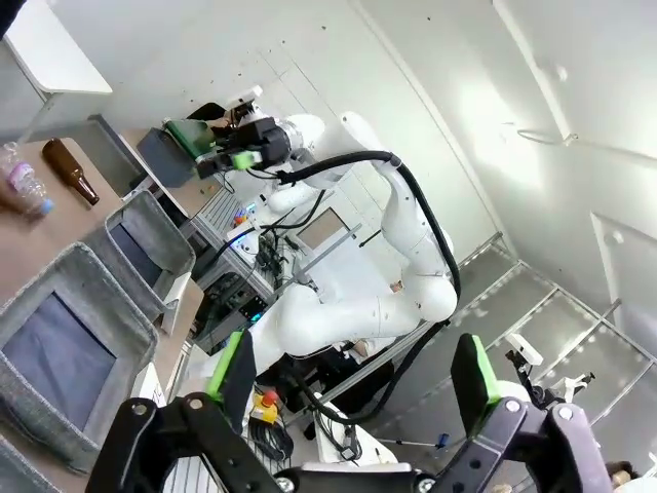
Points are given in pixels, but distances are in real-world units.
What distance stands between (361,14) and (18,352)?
3125 mm

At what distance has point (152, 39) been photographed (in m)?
2.35

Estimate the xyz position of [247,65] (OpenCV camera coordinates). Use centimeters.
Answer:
(-64.2, -148.4, 266.0)

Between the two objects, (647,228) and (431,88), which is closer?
(647,228)

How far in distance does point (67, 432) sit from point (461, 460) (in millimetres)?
427

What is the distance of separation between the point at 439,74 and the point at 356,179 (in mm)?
1168

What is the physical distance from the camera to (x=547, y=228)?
2.98 m

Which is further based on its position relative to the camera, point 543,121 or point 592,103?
point 543,121

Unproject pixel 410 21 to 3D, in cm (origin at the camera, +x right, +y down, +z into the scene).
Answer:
(64.2, -182.3, 250.3)

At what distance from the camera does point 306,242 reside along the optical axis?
105.74 inches

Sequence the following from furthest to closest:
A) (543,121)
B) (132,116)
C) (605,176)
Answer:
(132,116), (543,121), (605,176)

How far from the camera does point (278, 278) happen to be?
2155 mm

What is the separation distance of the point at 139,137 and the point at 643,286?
3.51 meters

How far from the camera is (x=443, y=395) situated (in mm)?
3139

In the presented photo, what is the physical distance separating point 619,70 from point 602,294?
6.895ft

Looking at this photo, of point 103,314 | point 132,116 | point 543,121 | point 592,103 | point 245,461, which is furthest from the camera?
point 132,116

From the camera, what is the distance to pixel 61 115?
2107 mm

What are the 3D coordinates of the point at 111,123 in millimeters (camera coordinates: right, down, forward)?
(-1876, -1107, 2703)

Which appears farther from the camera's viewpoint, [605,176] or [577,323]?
[577,323]

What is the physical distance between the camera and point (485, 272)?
392.1 centimetres

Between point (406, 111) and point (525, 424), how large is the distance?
3.30 metres

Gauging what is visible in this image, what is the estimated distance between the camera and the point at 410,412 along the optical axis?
318.8 cm

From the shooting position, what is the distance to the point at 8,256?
1.464ft
